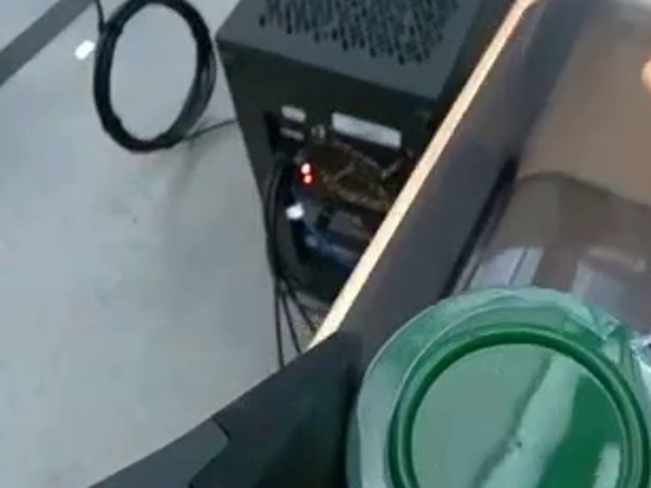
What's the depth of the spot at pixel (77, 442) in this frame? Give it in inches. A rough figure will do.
43 in

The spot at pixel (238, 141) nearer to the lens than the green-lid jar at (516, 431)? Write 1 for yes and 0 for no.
0

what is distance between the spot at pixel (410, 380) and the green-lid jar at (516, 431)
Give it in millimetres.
14 mm

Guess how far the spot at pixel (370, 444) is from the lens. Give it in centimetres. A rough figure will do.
8 cm

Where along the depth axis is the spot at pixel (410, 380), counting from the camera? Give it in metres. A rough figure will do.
0.09 m

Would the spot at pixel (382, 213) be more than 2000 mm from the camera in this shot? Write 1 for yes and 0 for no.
0

